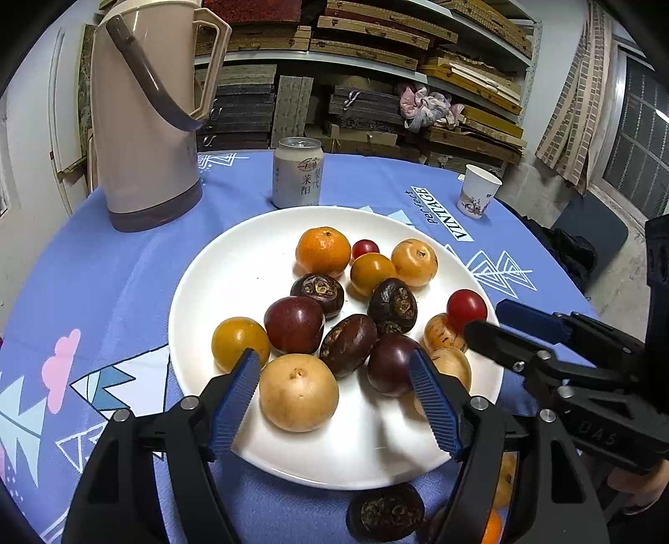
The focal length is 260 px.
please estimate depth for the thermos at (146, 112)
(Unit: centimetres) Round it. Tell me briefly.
I'd estimate 17 centimeters.

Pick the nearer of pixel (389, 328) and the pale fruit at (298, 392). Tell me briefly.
The pale fruit at (298, 392) is nearer.

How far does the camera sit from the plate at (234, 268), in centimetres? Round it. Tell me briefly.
It's 21 centimeters away.

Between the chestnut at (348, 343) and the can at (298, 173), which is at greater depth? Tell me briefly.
My answer is the can.

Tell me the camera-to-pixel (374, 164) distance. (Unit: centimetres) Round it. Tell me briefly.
That's 50 centimeters.

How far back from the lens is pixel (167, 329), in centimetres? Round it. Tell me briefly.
Maybe 18 centimeters.

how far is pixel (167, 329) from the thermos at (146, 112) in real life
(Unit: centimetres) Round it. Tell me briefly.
~23 centimeters

